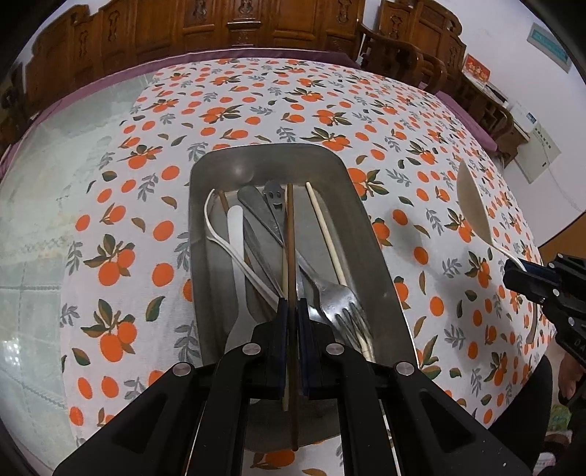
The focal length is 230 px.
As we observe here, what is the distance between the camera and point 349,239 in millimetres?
186

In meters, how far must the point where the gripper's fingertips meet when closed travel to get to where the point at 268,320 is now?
0.04

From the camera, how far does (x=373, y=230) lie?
0.490 feet

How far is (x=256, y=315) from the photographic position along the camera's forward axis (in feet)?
0.54

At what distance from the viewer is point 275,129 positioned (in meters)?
0.27

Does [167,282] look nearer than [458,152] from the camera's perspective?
Yes

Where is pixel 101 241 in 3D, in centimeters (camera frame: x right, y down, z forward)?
(-19.3, -0.8, 16.7)

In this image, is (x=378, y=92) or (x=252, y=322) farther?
(x=378, y=92)

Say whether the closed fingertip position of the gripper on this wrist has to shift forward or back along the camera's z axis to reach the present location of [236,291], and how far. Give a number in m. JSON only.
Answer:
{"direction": "forward", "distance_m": 0.040}

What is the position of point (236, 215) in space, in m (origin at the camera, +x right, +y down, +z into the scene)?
(-0.048, -0.028, 0.187)

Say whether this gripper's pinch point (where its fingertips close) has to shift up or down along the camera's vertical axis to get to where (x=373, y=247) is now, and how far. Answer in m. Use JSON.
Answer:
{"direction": "up", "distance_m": 0.036}

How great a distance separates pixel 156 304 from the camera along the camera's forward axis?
0.15m

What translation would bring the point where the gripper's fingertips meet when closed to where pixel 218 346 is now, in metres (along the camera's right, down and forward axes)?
(-0.054, 0.036, 0.017)

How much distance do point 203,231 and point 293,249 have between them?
0.08m

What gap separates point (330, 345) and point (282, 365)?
0.067 feet

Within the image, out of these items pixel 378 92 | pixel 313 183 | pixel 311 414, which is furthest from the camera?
pixel 378 92

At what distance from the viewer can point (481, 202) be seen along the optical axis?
3.85 inches

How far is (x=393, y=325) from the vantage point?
0.14m

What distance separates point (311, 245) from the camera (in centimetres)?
19.7

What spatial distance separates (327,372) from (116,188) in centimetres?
27.3

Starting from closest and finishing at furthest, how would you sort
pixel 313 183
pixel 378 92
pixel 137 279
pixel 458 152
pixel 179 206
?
1. pixel 137 279
2. pixel 179 206
3. pixel 313 183
4. pixel 458 152
5. pixel 378 92

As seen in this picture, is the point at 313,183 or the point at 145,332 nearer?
the point at 145,332

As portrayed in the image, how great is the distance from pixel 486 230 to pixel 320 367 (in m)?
0.13

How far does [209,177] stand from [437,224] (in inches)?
10.31

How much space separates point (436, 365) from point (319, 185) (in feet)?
0.70

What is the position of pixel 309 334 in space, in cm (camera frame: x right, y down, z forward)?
(0.7, 3.6, 9.0)

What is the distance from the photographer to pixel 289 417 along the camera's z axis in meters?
0.13
